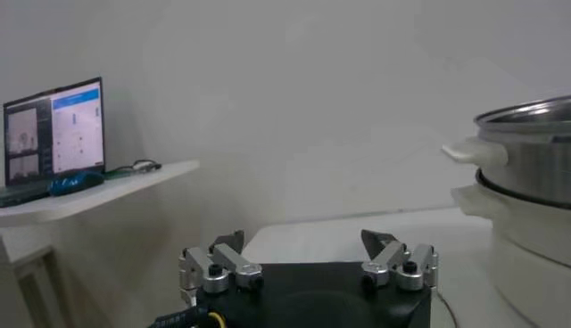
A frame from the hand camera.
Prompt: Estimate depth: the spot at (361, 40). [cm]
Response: Around 64.1 cm.

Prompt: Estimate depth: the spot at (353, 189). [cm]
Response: Around 70.7 cm.

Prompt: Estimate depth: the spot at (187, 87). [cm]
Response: Around 76.7 cm.

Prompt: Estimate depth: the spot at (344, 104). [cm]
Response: Around 67.6 cm.

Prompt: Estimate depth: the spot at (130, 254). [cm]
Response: Around 92.2 cm.

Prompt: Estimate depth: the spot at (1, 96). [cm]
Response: Around 94.0 cm.

